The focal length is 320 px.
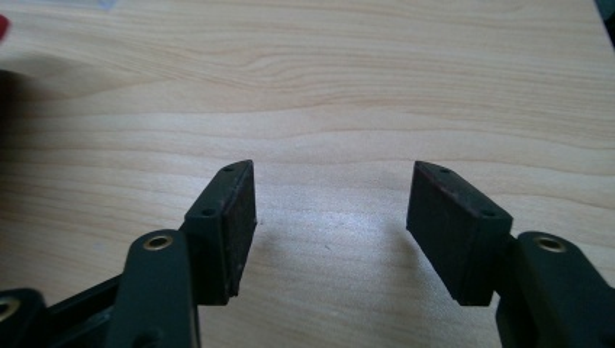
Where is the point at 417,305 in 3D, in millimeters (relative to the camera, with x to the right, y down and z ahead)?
(36, 43, 103)

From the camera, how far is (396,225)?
11.7 centimetres

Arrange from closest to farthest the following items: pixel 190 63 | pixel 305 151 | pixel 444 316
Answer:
pixel 444 316, pixel 305 151, pixel 190 63

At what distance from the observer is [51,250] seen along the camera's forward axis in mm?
116

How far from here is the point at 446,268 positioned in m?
0.079

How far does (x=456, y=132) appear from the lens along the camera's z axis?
138 mm

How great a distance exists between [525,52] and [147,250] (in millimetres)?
193

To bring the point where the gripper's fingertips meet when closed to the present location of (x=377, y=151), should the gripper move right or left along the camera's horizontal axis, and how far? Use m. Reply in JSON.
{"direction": "right", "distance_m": 0.021}

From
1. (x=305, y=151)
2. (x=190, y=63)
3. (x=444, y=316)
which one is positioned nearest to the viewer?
(x=444, y=316)

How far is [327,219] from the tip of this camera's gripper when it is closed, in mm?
13

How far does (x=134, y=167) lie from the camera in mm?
133

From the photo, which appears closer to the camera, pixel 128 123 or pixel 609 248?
pixel 609 248

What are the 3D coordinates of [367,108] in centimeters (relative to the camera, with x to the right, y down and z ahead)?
(2.8, -3.1, 14.7)

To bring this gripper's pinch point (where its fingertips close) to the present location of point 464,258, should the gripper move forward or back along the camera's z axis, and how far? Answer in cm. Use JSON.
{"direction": "back", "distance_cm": 4.1}

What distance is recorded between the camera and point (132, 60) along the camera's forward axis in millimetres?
169

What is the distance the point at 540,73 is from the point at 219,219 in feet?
0.562

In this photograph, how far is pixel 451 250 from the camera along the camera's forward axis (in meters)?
0.076

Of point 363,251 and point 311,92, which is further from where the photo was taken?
point 311,92

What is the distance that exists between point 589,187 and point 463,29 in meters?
0.102

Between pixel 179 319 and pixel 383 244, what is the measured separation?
0.082 m

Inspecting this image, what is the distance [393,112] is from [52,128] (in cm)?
15.8

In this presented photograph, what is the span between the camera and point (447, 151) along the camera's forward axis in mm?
134

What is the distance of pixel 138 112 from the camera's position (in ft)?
0.489

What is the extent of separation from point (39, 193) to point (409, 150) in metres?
0.154

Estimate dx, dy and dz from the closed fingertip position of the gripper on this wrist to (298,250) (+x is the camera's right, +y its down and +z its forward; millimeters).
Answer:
(-12, 21, 1)

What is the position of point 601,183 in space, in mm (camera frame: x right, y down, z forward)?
(117, 4, 125)

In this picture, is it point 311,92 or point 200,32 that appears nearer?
point 311,92
